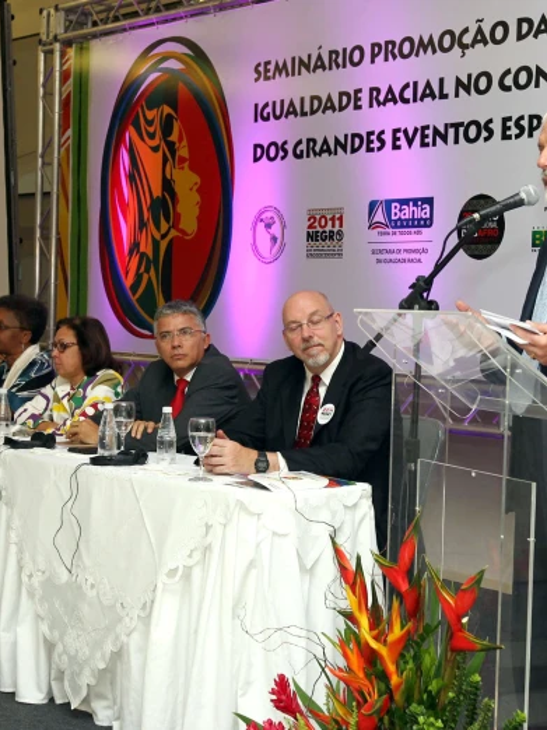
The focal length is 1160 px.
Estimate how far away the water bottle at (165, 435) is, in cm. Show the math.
Edge pixels: (166, 405), (166, 463)
Real span ≈ 16.9 cm
Span in the image = 463 - 405 = 58 px
Depth = focal length * real span / span in the image = 1160 * 16.9 / 58 = 338.0 cm
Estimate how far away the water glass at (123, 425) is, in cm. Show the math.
Edge pixels: (121, 400), (123, 450)
Real span ≈ 14.9 cm
Span in the image = sqrt((123 - 121)^2 + (450 - 400)^2) = 50 px
Depth = focal length * real span / span in the image = 1160 * 14.9 / 50 = 345.7 cm
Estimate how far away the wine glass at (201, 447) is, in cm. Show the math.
Edge pixels: (202, 417), (202, 480)
Real span ≈ 17.0 cm
Span in the image = 480 - 417 = 63 px
Depth = focal length * real span / span in the image = 1160 * 17.0 / 63 = 313.0 cm
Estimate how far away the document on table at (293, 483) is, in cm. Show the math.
Edge pixels: (254, 481), (328, 479)
Real span ≈ 19.5 cm
Span in the image = sqrt((328 - 254)^2 + (481 - 479)^2) = 74 px
Depth = focal length * real span / span in the image = 1160 * 19.5 / 74 = 305.7 cm
